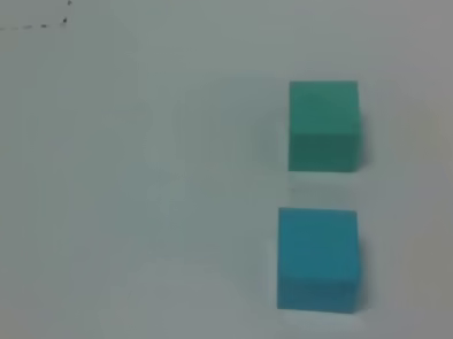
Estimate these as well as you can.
<question>Operator question: is the blue cube seen at [317, 256] to the gripper's left in this view?
(a) Yes (b) No</question>
<answer>(b) No</answer>
<question>Given the gripper's current pointing direction, how far ahead of the fingertips is the blue cube seen at [317, 256]?
(a) 34.2cm (b) 20.7cm (c) 12.6cm (d) 7.6cm</question>
<answer>(b) 20.7cm</answer>
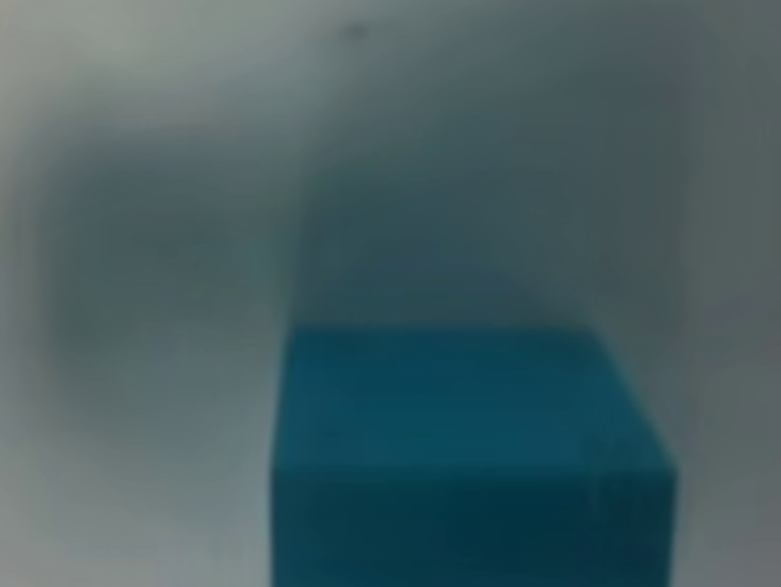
<question>Operator question: is the small matte sky-blue cube seen at [468, 532] to the gripper's left in this view?
(a) Yes (b) No</question>
<answer>(b) No</answer>
<question>Given the gripper's current pointing direction, how far ahead of the fingertips is the small matte sky-blue cube seen at [468, 532]?</question>
<answer>0.7cm.</answer>
